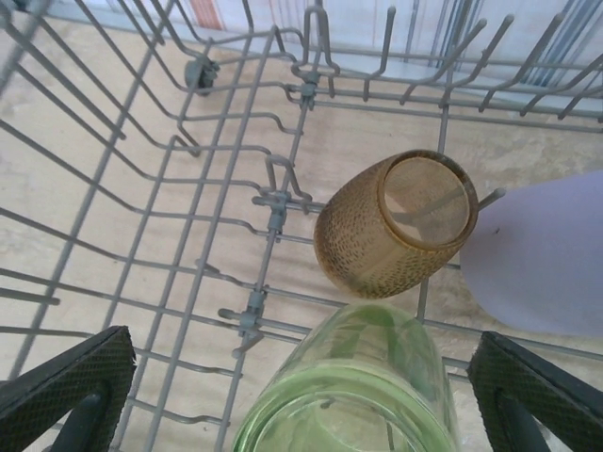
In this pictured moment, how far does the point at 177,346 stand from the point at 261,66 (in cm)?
19.6

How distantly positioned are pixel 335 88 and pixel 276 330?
213 millimetres

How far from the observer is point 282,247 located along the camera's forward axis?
300 mm

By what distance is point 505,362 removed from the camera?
83 mm

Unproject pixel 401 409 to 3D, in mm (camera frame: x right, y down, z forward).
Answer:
(27, 48, 95)

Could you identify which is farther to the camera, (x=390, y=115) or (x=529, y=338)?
(x=390, y=115)

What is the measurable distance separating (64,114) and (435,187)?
0.40 meters

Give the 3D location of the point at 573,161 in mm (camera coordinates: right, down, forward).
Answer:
(219, -50, 293)

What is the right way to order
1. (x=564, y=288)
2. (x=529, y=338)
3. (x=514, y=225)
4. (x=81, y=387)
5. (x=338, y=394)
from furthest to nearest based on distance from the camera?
(x=529, y=338) → (x=514, y=225) → (x=564, y=288) → (x=338, y=394) → (x=81, y=387)

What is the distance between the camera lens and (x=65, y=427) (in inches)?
3.17

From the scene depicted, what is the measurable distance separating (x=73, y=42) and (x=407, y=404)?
1.684 ft

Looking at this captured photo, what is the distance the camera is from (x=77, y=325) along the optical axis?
0.994 feet

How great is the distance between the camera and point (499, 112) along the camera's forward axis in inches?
12.42

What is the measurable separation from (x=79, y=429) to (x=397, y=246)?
5.02 inches

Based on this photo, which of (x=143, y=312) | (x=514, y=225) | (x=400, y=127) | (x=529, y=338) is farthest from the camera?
(x=400, y=127)

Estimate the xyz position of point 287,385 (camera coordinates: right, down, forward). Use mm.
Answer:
(-3, 44, 100)

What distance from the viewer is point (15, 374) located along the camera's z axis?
215 millimetres

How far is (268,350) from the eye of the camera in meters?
0.27

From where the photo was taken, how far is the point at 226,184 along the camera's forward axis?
241mm

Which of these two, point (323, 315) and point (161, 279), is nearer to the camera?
point (323, 315)

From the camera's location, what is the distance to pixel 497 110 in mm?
316

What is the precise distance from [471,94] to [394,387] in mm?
304

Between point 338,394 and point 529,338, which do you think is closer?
point 338,394
